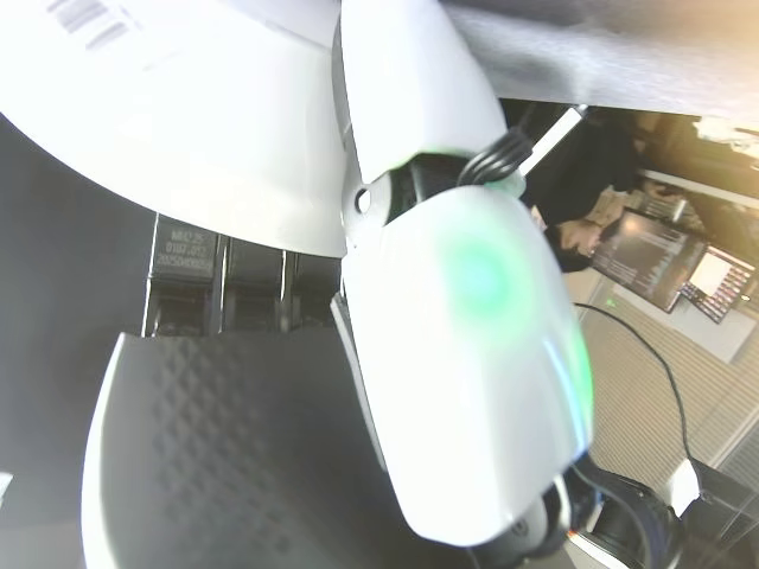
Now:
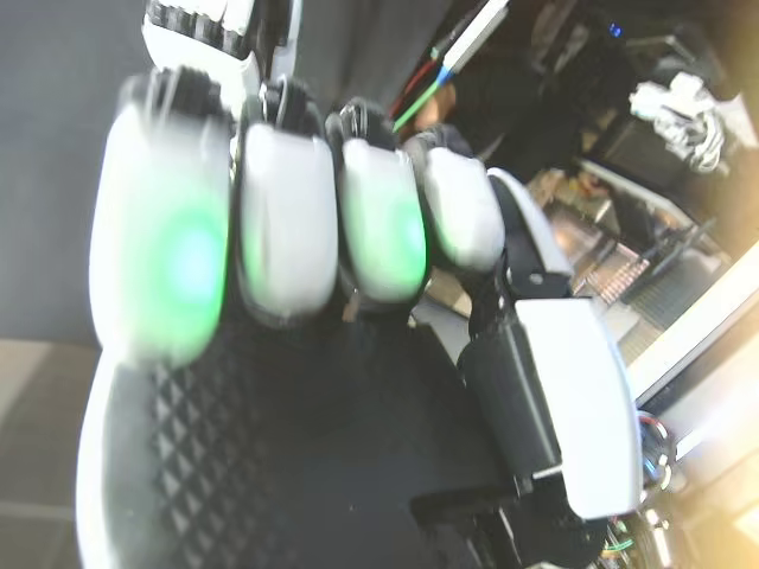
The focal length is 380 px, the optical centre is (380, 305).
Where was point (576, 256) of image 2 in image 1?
[663, 268]
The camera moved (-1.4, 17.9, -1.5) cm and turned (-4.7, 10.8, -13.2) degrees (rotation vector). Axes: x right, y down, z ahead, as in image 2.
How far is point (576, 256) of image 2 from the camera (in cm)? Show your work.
In image 1: (663, 268)
Lens distortion: too large to triangulate
Depth ≈ 174.1 cm
